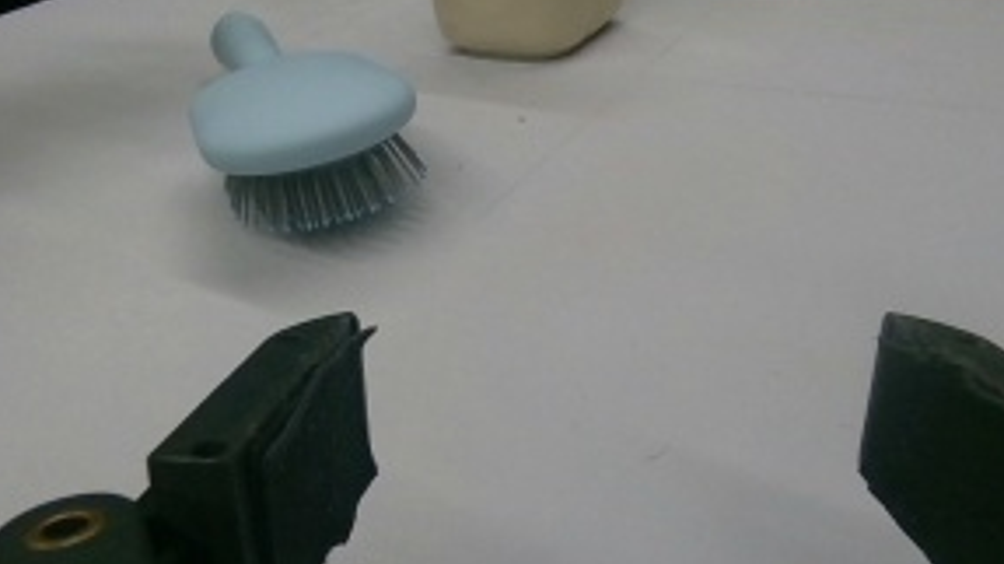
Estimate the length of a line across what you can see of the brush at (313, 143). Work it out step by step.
Actual span ≈ 7.6 cm
Endpoints: (197, 101), (418, 181)
Span in the image = √((418 − 197)² + (181 − 101)²) = 235 px
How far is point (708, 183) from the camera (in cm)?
26.1
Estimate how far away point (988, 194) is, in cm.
23.9
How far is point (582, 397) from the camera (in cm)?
18.6
